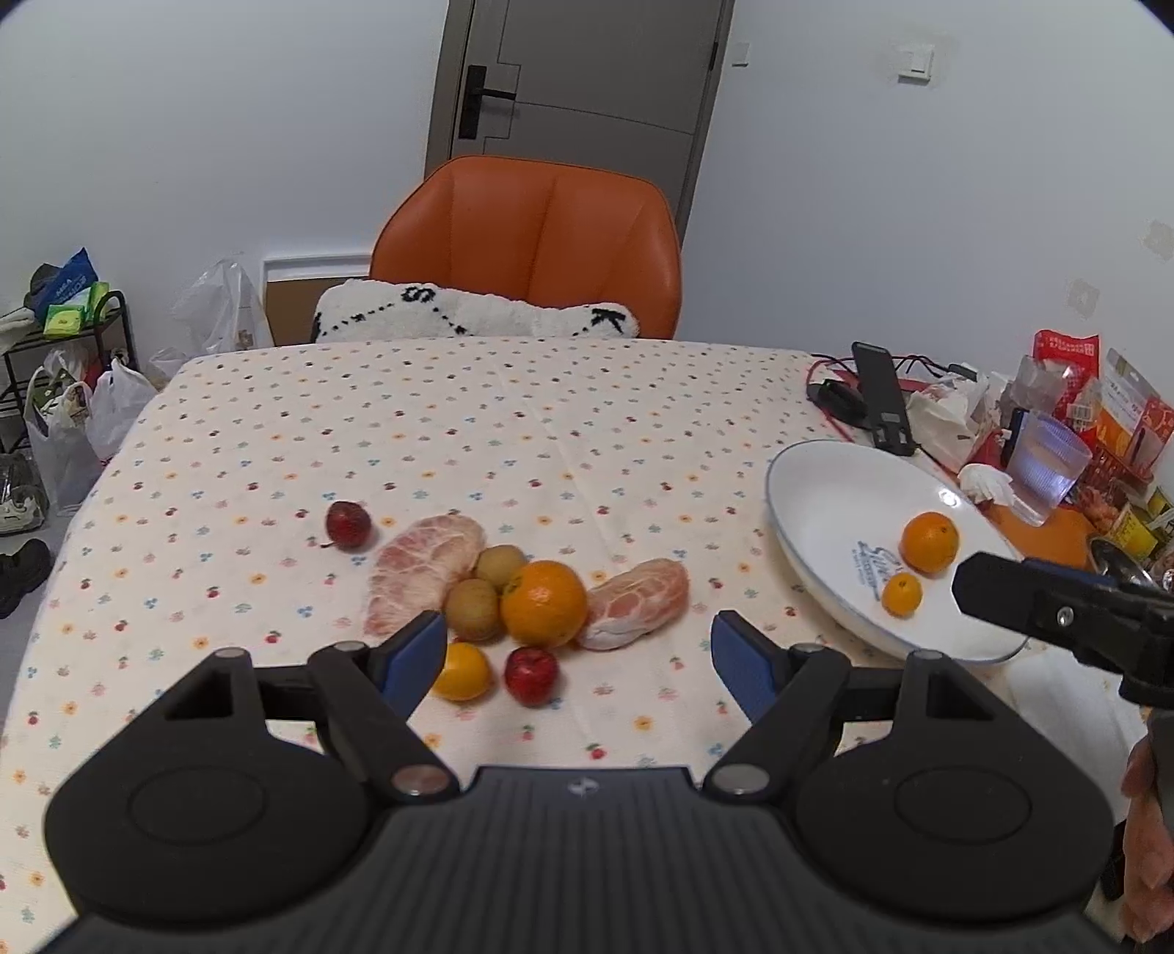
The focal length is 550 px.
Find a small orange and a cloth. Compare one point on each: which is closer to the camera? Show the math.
Small orange: at (544, 597), depth ≈ 22.3 cm
Cloth: at (360, 310), depth ≈ 69.9 cm
Depths: 22.3 < 69.9
Closer: small orange
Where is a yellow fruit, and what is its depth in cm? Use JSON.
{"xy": [467, 674], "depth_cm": 20.5}
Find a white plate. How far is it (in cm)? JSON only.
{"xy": [841, 501], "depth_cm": 35.9}
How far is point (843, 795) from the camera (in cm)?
5.0
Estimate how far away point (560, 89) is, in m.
1.31
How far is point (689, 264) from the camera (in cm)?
172.1
